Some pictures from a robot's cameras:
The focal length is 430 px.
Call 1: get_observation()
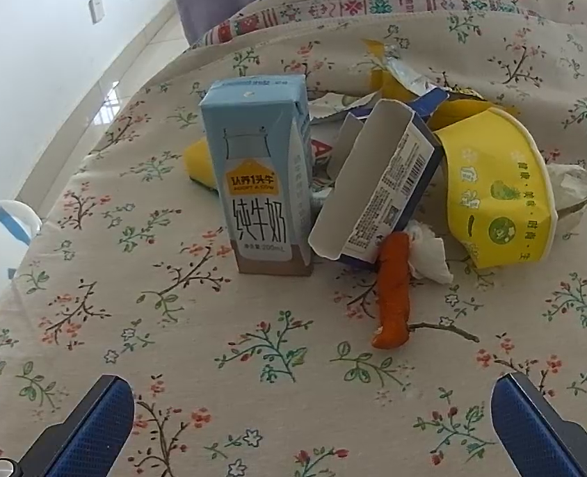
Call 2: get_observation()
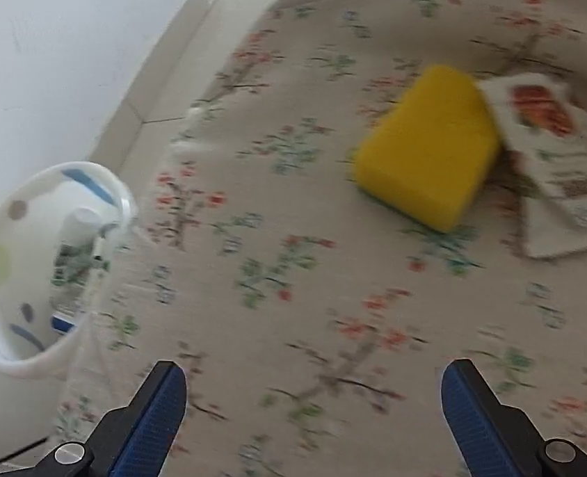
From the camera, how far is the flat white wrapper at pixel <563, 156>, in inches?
Roughly 7.4 inches.
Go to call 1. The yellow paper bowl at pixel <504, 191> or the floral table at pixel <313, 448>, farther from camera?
Looks like the yellow paper bowl.
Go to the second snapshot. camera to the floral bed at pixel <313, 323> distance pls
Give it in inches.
The depth is 8.0 inches.
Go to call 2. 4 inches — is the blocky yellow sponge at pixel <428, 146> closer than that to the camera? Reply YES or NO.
NO.
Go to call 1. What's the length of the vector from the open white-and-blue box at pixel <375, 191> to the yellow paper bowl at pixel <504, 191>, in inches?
~3.4 inches
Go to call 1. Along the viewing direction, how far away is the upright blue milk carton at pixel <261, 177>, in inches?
Around 8.7 inches.
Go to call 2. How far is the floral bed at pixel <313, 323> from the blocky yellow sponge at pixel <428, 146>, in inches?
Roughly 4.0 inches.
